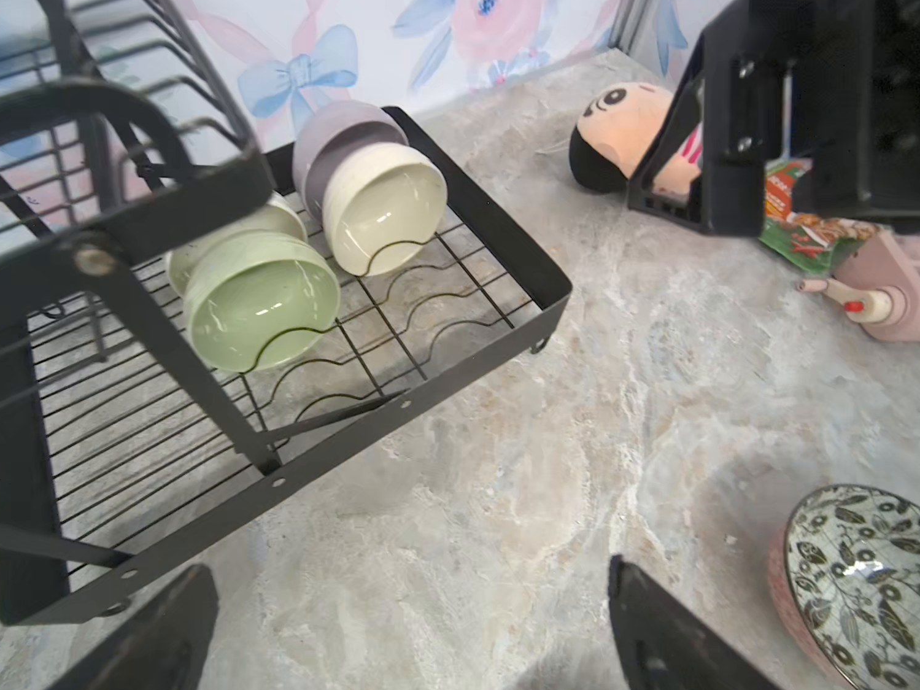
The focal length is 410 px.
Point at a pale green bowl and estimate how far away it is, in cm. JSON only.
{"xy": [258, 309], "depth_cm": 34.6}
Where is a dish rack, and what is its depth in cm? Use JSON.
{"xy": [344, 439], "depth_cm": 27.3}
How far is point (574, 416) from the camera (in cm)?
34.2
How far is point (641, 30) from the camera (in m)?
0.620
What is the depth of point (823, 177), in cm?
12.1
